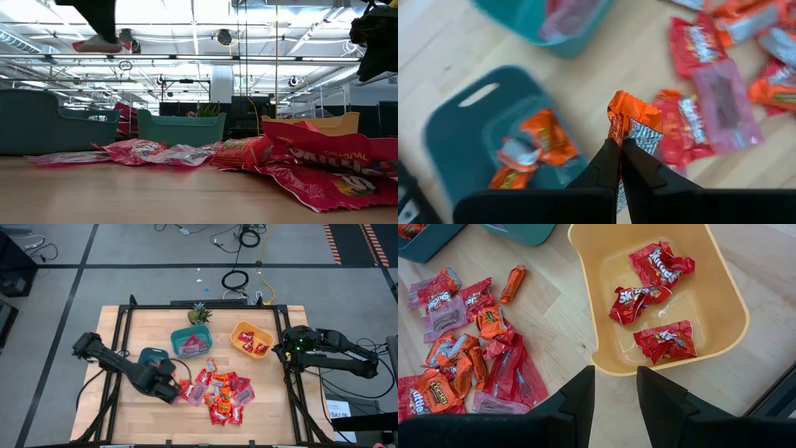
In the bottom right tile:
(1) Please say if the yellow-orange bowl at [727, 297] is on the left or right of the tool. Reply in plain English.
Solution: The yellow-orange bowl at [727, 297] lies to the gripper's right.
(2) How far must the end effector move forward until its tips are level with the yellow-orange bowl at [727, 297], in m? Reply in plain English.
Solution: Along the tool axis, the yellow-orange bowl at [727, 297] sits beyond the tool tip by 0.09 m.
